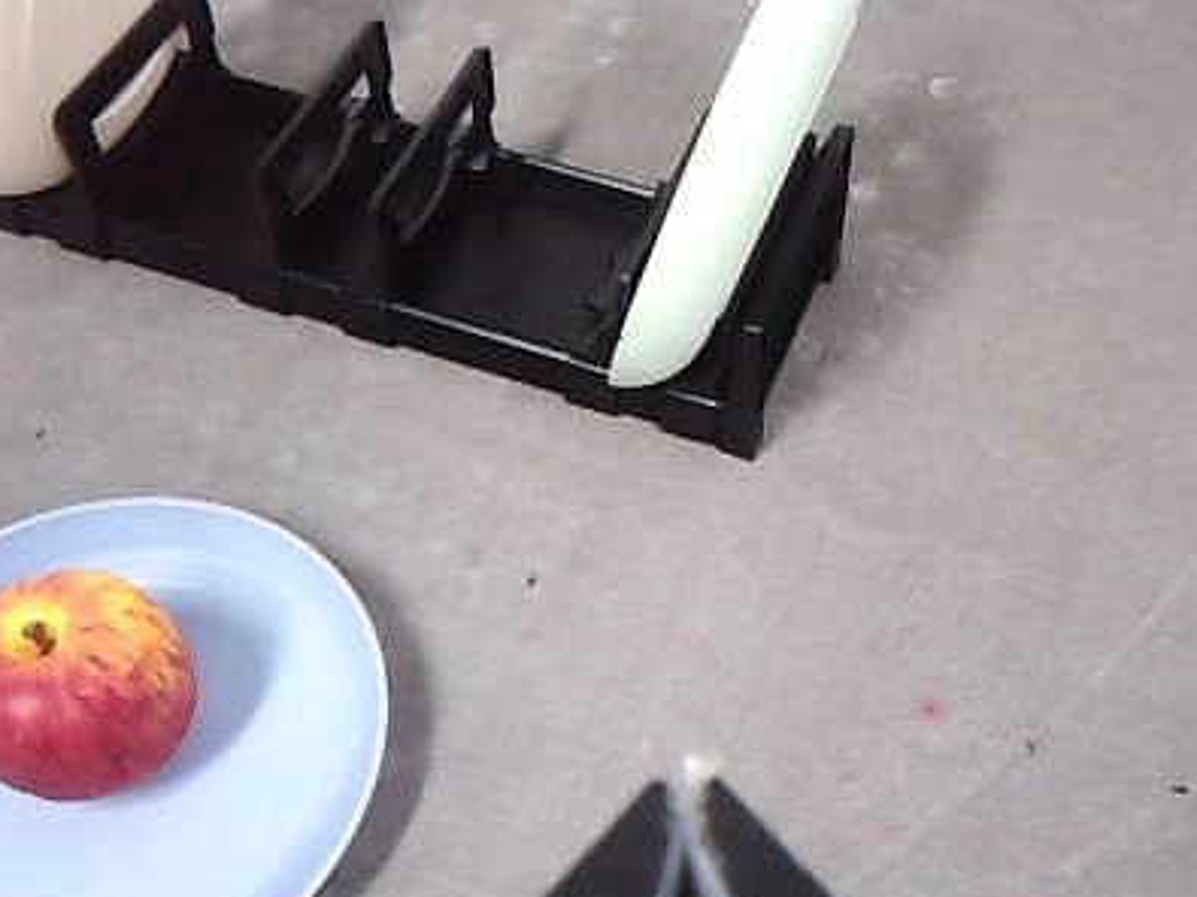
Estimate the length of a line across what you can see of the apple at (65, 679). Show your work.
True size ≈ 7.3 cm
Edges: (65, 568), (65, 798)
Size in the image = 798 - 568 = 230 px
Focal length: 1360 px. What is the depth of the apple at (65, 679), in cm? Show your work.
Distance = focal length * true size / size in the image = 1360 * 7.3 / 230 = 43.2 cm
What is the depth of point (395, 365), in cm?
58.1
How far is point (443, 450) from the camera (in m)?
0.558
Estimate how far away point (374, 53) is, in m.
0.586
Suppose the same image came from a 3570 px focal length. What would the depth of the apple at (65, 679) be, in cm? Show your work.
Distance = focal length * true size / size in the image = 3570 * 7.3 / 230 = 113.3 cm
